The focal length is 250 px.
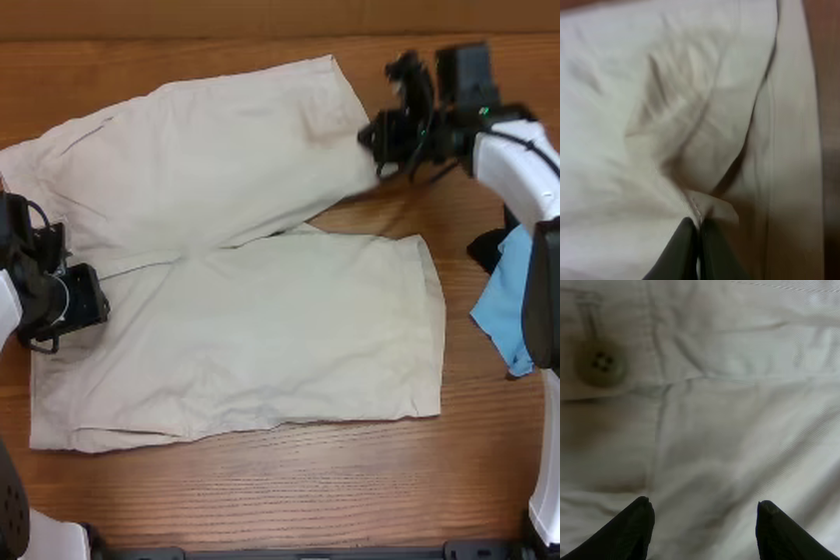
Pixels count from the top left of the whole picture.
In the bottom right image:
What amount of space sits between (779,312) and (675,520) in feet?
0.390

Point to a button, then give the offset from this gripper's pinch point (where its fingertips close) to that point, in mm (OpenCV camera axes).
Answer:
(600, 361), offset (-45, -60, 17)

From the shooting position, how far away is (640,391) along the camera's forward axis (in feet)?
0.390

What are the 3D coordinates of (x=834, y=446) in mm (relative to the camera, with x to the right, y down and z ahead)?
(80, 15, 148)

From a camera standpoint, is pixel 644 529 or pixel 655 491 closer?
pixel 644 529

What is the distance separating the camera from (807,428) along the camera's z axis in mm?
141

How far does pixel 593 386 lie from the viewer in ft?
0.374

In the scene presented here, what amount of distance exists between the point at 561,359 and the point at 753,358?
0.088 meters

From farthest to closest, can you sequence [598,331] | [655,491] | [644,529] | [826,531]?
[826,531], [655,491], [598,331], [644,529]

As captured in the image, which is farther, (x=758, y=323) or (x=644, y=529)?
(x=758, y=323)

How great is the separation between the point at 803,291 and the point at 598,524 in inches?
5.99

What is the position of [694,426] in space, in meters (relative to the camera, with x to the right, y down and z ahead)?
(-0.003, 0.003, 0.129)

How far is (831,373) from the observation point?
0.135m

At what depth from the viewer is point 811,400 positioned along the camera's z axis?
0.138m

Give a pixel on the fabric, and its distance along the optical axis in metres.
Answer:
[782, 397], 0.134 metres

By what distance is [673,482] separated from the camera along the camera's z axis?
0.433ft

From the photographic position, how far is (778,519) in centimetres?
7.5

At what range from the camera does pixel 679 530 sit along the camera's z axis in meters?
0.138

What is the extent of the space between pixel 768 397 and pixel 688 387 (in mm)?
43
